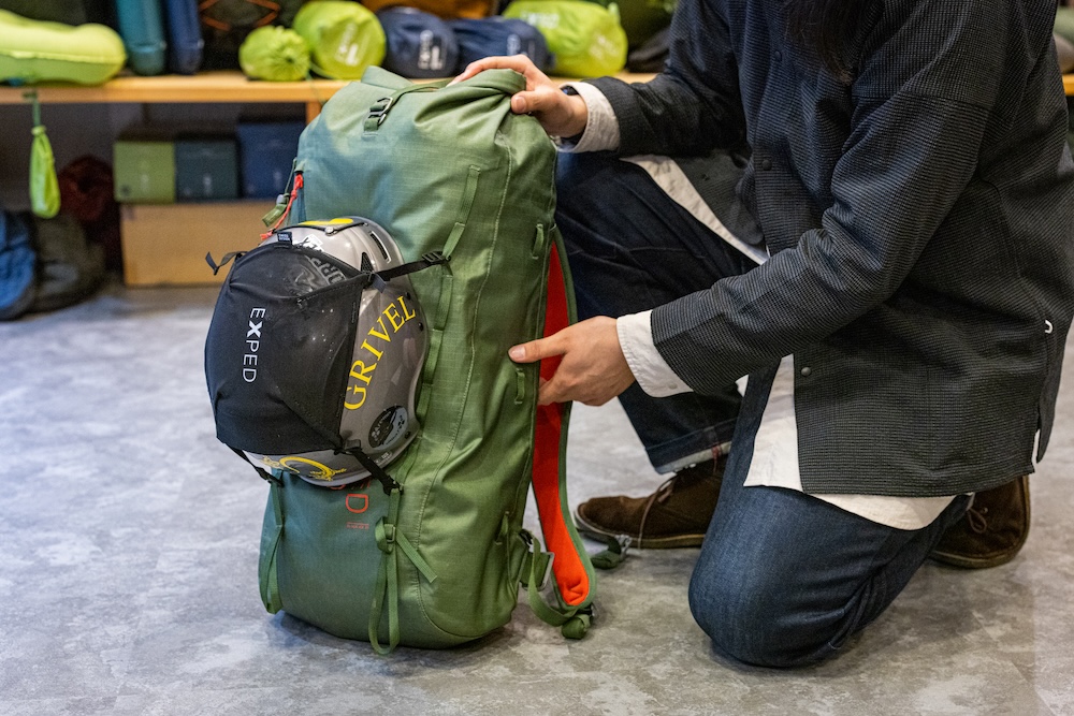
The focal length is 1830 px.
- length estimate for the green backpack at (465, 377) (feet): 2
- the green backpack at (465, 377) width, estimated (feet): 1
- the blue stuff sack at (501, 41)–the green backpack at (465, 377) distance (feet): 4
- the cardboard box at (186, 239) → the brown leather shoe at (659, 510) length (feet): 5
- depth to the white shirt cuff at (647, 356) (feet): 7
